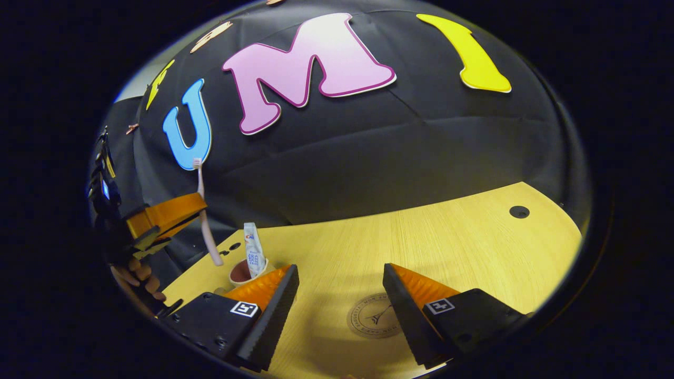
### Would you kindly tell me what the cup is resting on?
A light wooden table

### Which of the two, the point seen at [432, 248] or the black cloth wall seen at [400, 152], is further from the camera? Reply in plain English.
Of the two, the point seen at [432, 248] and the black cloth wall seen at [400, 152], the farther is the black cloth wall.

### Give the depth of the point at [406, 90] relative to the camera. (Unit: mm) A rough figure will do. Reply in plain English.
The photo places the point at [406, 90] at a depth of 248 mm.

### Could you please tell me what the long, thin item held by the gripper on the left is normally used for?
Brushing teeth

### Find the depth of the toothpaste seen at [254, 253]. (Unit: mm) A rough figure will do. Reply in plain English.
The toothpaste seen at [254, 253] sits 227 mm from the camera.

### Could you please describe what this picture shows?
A fisheye view shows a gripper's open jaws over a light wooden table with a tube standing in a cup, while another gripper at the left holds a toothbrush in front of a black cloth with large colourful letters.

